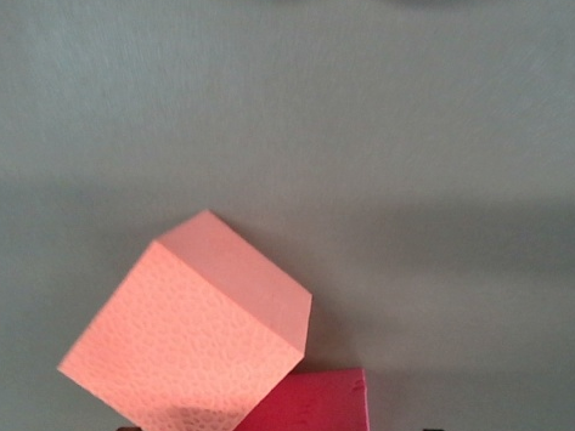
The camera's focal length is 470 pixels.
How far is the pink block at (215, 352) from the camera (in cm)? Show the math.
Actual size ≈ 5.8 cm
Edges: (123, 282), (268, 392)
Apparent size = √((268 − 123)² + (392 − 282)²) = 182 px
Depth = focal length × actual size / apparent size = 470 × 5.8 / 182 = 15.0 cm
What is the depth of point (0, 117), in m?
0.196
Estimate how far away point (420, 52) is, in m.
0.181
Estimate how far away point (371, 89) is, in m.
0.185
